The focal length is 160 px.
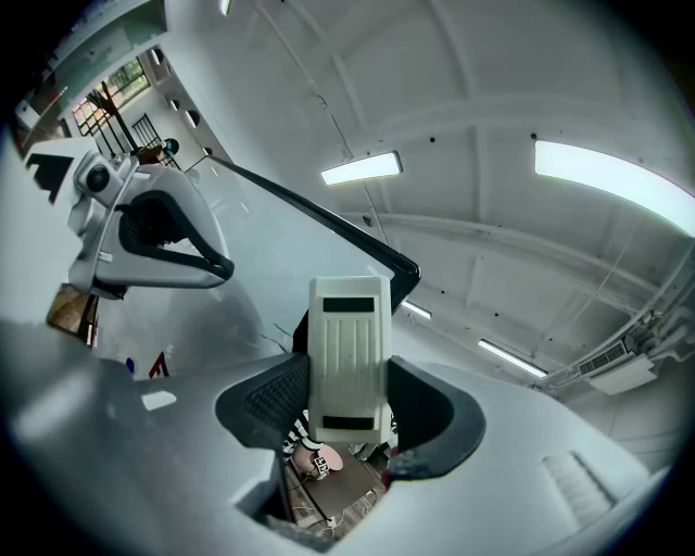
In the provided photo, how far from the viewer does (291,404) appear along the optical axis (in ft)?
0.230

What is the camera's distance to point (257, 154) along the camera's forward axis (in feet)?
7.858

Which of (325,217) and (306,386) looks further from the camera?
(325,217)

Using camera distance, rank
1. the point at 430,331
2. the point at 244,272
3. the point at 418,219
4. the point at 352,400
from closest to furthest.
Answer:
the point at 352,400
the point at 244,272
the point at 418,219
the point at 430,331

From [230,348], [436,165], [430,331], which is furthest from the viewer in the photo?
[430,331]

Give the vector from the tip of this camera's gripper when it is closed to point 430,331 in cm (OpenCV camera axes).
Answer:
(207.6, 134.5, 365.0)

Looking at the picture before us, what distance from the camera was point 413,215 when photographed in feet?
7.228

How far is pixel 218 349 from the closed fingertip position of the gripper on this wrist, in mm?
128

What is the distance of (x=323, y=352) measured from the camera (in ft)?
0.290

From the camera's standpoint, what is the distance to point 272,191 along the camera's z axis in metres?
0.250

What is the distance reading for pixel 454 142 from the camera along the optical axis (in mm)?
1266

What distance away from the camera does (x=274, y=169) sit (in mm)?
2695

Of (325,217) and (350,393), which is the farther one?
(325,217)

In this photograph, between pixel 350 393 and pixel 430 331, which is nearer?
pixel 350 393

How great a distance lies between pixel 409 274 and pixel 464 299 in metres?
3.215

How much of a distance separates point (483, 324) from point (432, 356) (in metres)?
1.538

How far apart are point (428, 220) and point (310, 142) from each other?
2.645m

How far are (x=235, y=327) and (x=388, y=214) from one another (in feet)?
9.104

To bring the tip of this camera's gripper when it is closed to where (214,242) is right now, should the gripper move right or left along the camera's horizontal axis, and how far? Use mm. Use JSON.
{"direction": "left", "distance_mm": 73}

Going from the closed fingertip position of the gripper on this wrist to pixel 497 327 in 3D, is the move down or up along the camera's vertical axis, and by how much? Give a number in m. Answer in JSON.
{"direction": "down", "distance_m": 0.831}

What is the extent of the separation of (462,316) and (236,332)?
11.037ft

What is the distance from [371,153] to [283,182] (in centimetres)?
183.1

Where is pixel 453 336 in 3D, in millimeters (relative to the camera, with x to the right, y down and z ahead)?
(2325, 1327, 3150)

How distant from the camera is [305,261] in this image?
0.538 feet

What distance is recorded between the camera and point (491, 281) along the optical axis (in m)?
1.929

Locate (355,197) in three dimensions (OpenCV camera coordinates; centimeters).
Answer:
(14.5, -151.6, 296.6)

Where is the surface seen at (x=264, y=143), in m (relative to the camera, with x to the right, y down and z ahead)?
(-1.534, -2.429, 2.335)
